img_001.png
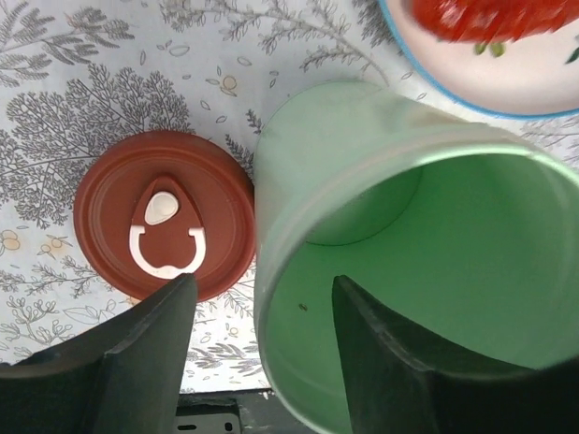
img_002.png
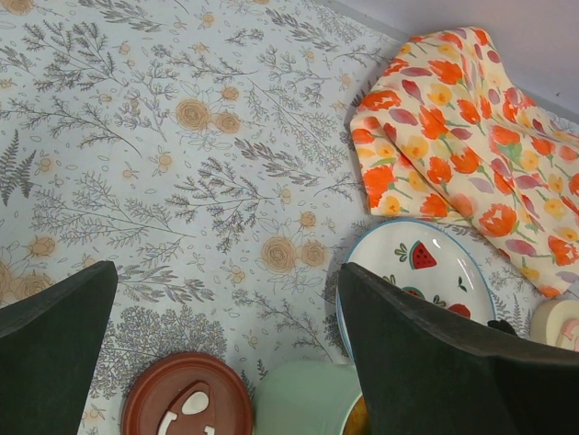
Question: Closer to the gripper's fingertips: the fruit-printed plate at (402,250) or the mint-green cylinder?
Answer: The mint-green cylinder

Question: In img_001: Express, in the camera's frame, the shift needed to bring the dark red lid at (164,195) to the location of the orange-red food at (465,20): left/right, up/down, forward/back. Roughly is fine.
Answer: Right 15 cm, up 8 cm and back 5 cm

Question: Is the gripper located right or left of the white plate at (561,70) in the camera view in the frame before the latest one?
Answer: Left

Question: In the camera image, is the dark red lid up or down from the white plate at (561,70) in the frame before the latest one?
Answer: Down

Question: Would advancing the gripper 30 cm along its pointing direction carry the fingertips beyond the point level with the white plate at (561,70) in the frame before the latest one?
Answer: Yes

